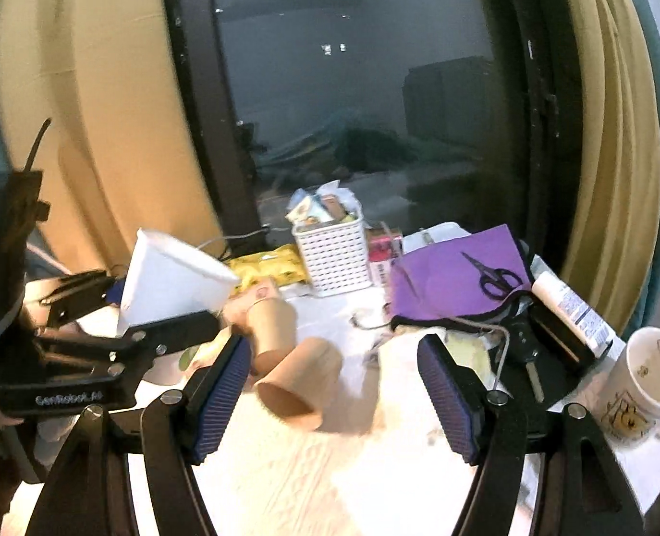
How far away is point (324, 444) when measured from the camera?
25.2 centimetres

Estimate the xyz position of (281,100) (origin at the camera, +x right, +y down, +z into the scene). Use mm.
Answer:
(-89, -302, 467)

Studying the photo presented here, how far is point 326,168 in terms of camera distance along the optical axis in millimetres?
562

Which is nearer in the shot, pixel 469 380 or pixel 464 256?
pixel 469 380

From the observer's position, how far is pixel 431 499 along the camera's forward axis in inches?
7.07

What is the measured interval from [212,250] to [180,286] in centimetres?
37.5

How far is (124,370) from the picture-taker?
106 millimetres

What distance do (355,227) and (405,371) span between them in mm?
226

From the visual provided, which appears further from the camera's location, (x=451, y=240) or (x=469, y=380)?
(x=451, y=240)

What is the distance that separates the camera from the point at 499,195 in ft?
2.728

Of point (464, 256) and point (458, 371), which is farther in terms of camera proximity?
point (464, 256)

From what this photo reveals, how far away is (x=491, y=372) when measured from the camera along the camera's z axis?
0.819 feet

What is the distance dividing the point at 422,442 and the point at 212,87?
56.0 centimetres

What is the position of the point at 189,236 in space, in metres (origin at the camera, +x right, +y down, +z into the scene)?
(-0.239, -0.053, 0.463)

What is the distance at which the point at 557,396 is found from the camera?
208 millimetres

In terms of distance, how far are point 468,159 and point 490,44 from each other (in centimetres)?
39.6

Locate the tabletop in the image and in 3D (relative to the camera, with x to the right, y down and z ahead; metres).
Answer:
(290, 488), at (-0.036, 0.203, 0.214)

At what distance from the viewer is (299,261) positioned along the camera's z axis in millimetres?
477
